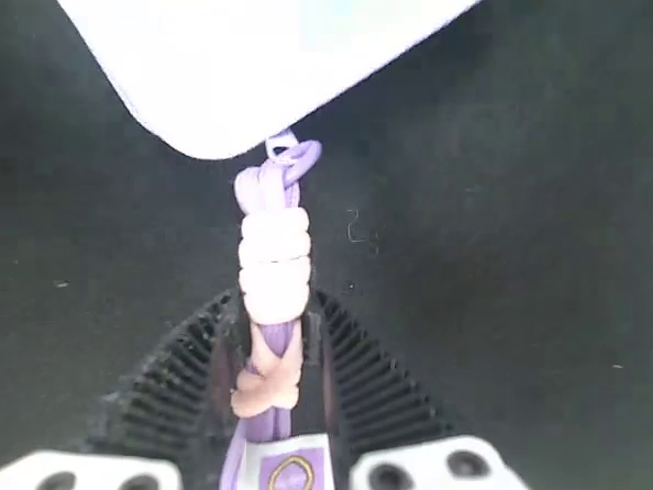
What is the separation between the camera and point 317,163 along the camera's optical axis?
0.189 meters

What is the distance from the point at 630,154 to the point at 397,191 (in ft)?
0.316

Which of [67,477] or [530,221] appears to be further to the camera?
[530,221]

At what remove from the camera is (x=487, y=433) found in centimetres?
24.1

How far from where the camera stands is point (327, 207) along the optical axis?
19.5 cm

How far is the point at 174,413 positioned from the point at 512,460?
0.691 feet

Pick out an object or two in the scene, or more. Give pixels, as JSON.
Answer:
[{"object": "braided pull cord", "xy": [274, 245]}]

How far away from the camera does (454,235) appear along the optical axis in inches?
8.13

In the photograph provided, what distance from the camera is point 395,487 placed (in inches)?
3.07

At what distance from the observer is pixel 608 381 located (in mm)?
240

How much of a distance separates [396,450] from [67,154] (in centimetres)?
15.4

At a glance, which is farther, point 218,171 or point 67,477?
point 218,171

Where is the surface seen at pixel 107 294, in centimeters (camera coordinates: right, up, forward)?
(-8.6, -2.0, 19.4)

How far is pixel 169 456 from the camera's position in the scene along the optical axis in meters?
0.082

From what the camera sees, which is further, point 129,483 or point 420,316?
point 420,316

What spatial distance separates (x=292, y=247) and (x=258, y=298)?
15 mm

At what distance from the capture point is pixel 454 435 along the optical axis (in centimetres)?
8.8

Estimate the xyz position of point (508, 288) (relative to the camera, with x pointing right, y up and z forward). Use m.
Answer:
(0.078, -0.019, 0.217)
